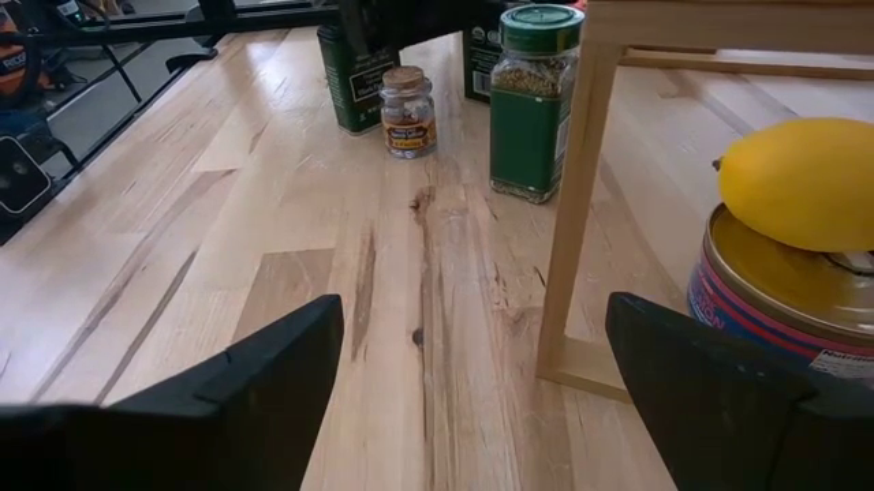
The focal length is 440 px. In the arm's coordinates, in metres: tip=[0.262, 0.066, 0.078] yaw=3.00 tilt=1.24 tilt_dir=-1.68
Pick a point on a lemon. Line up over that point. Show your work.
Lemon: pixel (802, 165)
Where the gripper would land: (484, 476)
Error right in the image ≈ 0.125 m
Error up in the image ≈ 0.072 m
Image right, in the arm's axes = (cos(yaw), sin(yaw)) = (cos(3.00), sin(3.00)) = (-0.990, 0.141)
Image up, in the arm's axes = (-sin(yaw), cos(yaw)) = (-0.141, -0.990)
Move = error right × image right + error up × image up = 0.125 × (-0.990, 0.141) + 0.072 × (-0.141, -0.990) = (-0.134, -0.054) m
Target = tip + move = (0.262, 0.066) + (-0.134, -0.054) = (0.128, 0.012) m
Length of the move = √((-0.134)² + (-0.054)²) = 0.144 m
Lined up to begin with (within 0.02 m)? 0.144 ≥ 0.02, so no
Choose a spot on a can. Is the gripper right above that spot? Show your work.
Can: pixel (785, 313)
Where the gripper would land: (484, 476)
Error right in the image ≈ 0.114 m
Error up in the image ≈ 0.036 m
Image right, in the arm's axes = (cos(yaw), sin(yaw)) = (cos(3.00), sin(3.00)) = (-0.990, 0.141)
Image up, in the arm's axes = (-sin(yaw), cos(yaw)) = (-0.141, -0.990)
Move = error right × image right + error up × image up = 0.114 × (-0.990, 0.141) + 0.036 × (-0.141, -0.990) = (-0.118, -0.020) m
Target = tip + move = (0.262, 0.066) + (-0.118, -0.020) = (0.144, 0.046) m
Length of the move = √((-0.118)² + (-0.020)²) = 0.120 m
Lined up (within 0.02 m)? 0.120 ≥ 0.02, so no
